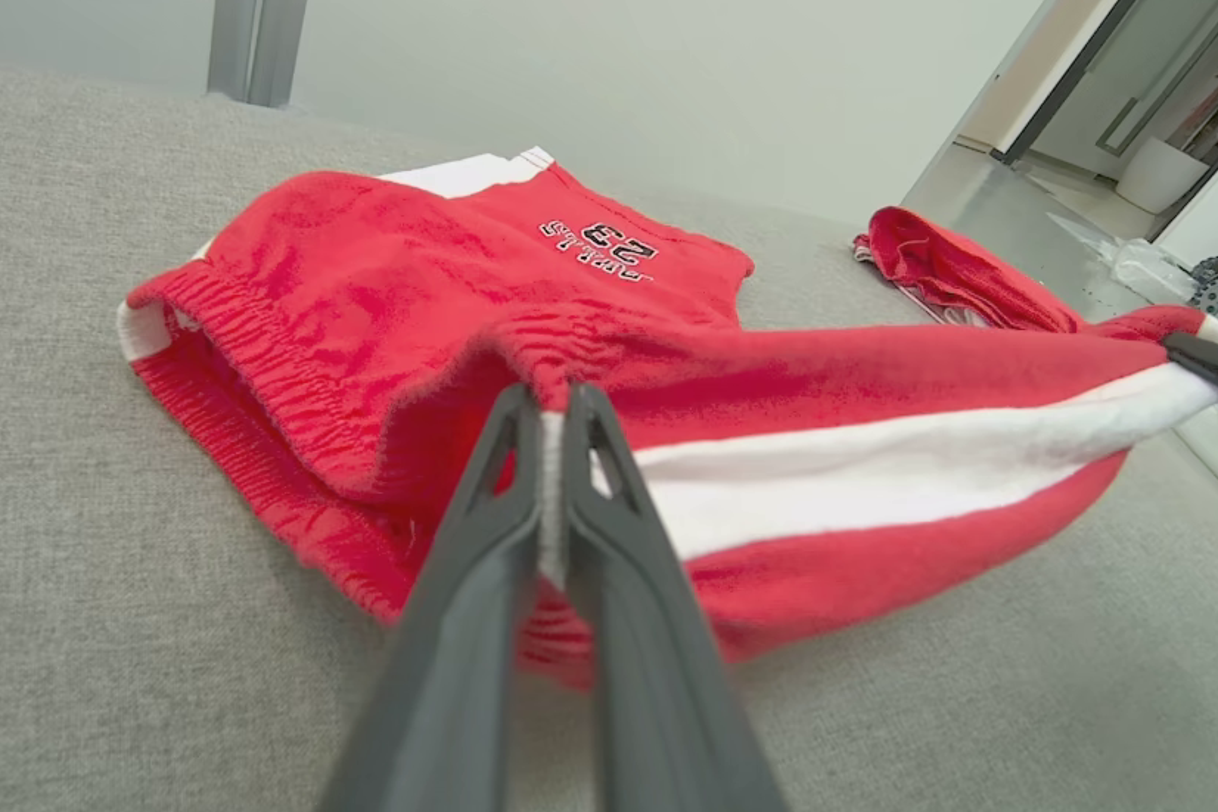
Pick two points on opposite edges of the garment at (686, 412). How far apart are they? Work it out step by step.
Physical span: about 28.5 cm
Edges: (121, 347), (1120, 462)
Span in the image = sqrt((1120 - 121)^2 + (462 - 347)^2) = 1006 px
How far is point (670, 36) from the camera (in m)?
0.791
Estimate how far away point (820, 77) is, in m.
0.904
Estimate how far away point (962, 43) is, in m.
0.953
